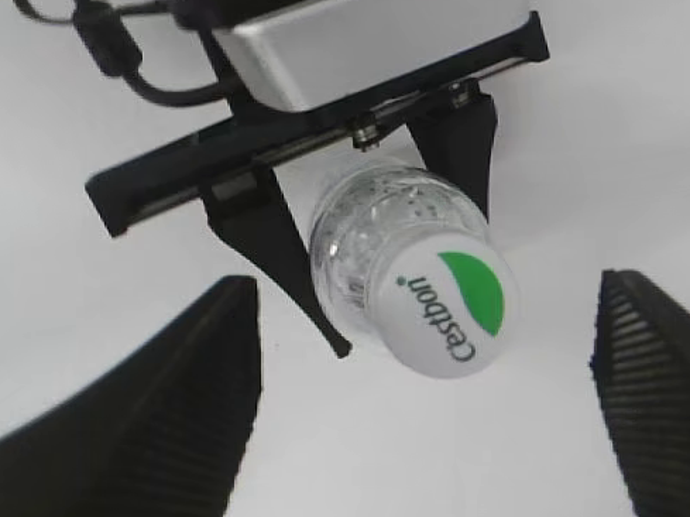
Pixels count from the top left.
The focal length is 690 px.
Operator: lateral delta fingertips to the white cap
Robot: I'd say 0.2 centimetres right.
Operator: What is the current distance between the fingertips and the bottle?
Robot: 1.9 centimetres away.
Operator: How far forward of the tool tip is the white cap, along the tool axis?
Robot: The white cap is 1.7 centimetres ahead.
